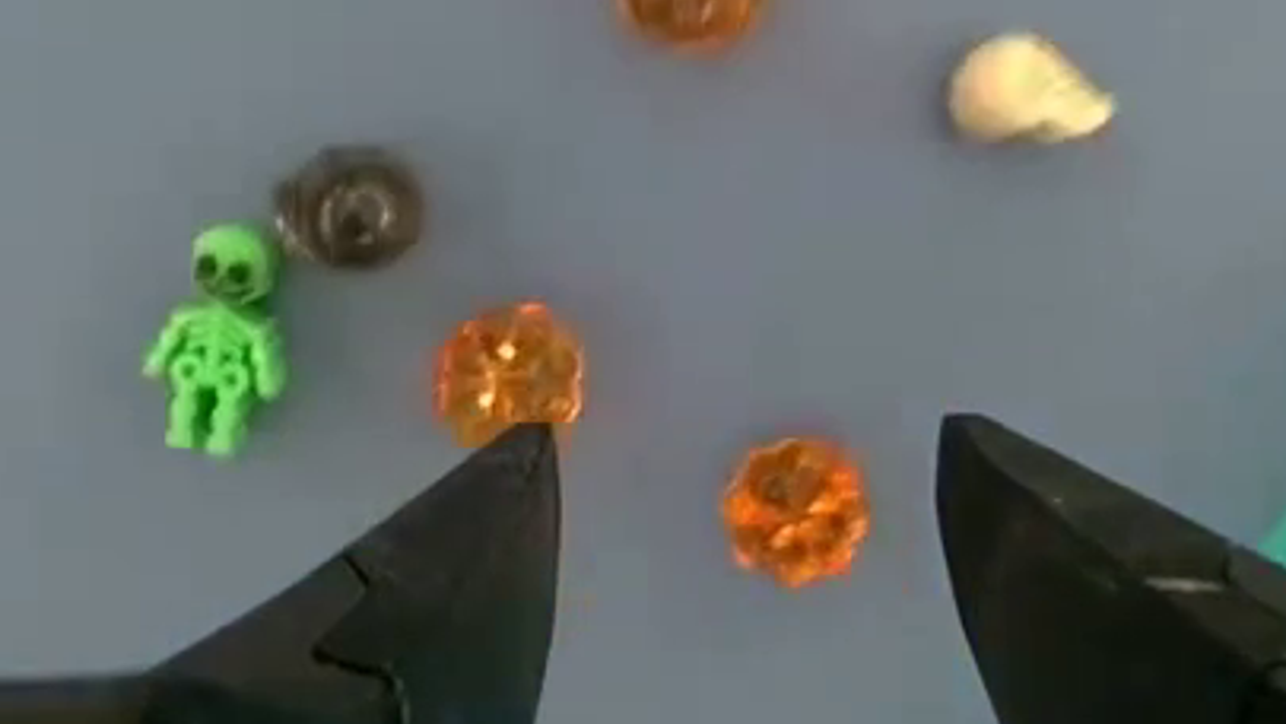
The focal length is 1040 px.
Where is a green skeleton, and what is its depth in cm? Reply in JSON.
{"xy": [217, 357], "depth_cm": 15.0}
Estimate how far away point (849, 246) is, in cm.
16.8
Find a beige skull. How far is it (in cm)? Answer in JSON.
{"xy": [1027, 90], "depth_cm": 15.4}
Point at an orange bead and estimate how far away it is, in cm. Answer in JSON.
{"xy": [792, 509], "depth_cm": 16.8}
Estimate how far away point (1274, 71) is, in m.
0.169
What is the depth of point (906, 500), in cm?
17.6
